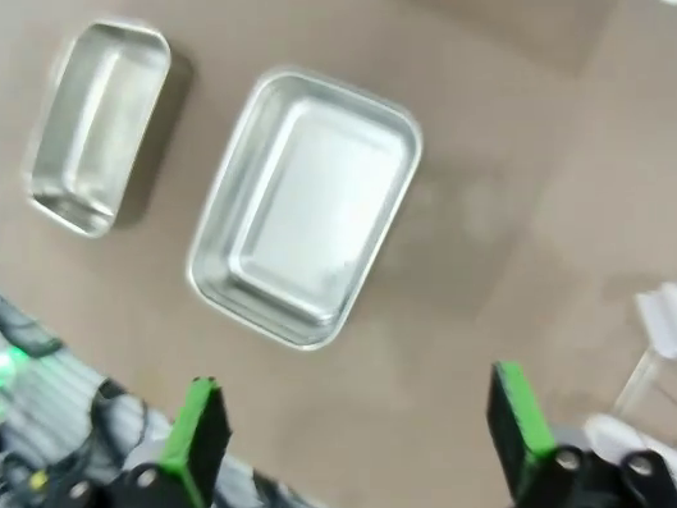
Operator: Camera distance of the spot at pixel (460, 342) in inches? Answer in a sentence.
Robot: The camera is 14.1 in from the spot at pixel (460, 342).
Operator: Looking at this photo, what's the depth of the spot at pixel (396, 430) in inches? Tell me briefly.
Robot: About 14.9 in.
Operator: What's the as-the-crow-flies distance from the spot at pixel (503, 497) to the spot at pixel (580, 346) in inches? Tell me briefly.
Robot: Roughly 6.1 in.
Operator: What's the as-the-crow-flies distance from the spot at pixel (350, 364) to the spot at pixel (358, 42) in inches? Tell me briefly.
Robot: Best guess: 10.4 in.
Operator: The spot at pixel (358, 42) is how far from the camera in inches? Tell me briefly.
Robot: Roughly 13.9 in from the viewpoint.
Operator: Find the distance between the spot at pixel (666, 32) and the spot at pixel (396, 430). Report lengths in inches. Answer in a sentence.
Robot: They're about 16.6 in apart.
